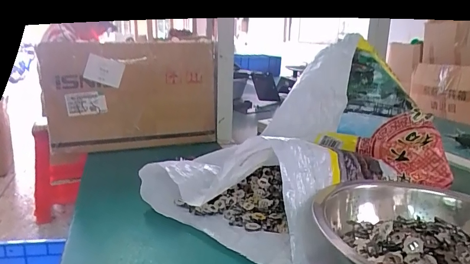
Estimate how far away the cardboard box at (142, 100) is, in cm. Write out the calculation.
Opposite edges: (43, 100), (216, 94)
Physical span ~ 39.7 cm
Span in the image = sqrt((216 - 43)**2 + (100 - 94)**2) = 173 px
Focal length ~ 370 px
Depth = focal length * physical span / span in the image = 370 * 39.7 / 173 = 84.9 cm
